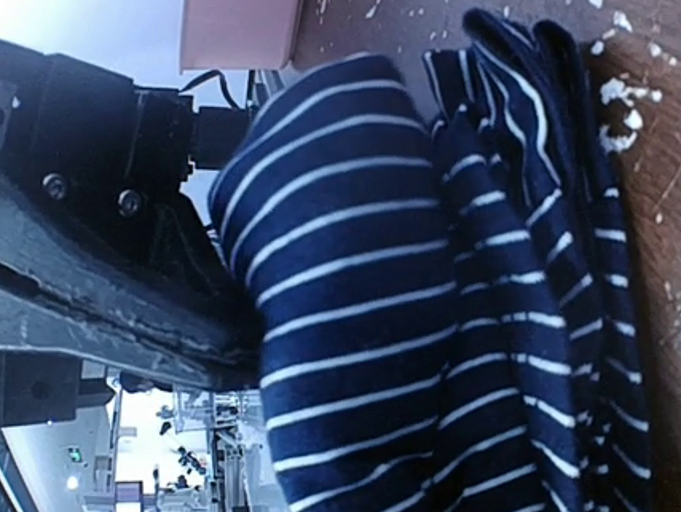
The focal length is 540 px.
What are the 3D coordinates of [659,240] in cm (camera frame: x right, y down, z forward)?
(4.5, -0.2, 6.7)

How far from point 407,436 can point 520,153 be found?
4.8cm

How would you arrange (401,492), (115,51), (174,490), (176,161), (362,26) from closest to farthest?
1. (401,492)
2. (176,161)
3. (362,26)
4. (115,51)
5. (174,490)

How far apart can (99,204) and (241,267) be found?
63 mm

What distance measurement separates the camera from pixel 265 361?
0.08 m

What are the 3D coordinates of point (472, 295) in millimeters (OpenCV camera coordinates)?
(20, 6, 81)

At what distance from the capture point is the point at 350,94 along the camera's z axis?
0.267ft

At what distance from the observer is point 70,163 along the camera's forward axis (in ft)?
0.44

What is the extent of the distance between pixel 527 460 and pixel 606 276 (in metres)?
0.03

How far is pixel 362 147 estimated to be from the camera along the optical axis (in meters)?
0.08

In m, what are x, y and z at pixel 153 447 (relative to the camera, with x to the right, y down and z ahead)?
(-1.293, 1.304, 3.417)

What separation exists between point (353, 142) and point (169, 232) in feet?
0.23

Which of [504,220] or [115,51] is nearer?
[504,220]

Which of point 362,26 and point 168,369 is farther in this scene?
point 362,26

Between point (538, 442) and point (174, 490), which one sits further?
point (174, 490)

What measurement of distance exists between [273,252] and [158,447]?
378.3 cm

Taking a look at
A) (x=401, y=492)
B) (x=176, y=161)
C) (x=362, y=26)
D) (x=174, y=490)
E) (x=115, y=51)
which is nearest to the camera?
(x=401, y=492)

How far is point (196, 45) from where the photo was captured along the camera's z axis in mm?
360

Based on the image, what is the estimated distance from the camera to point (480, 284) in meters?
0.08

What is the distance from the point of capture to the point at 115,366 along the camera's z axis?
0.287 ft

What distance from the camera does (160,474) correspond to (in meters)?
3.32

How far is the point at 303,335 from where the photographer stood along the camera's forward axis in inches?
3.03

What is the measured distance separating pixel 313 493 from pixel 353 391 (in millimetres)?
16
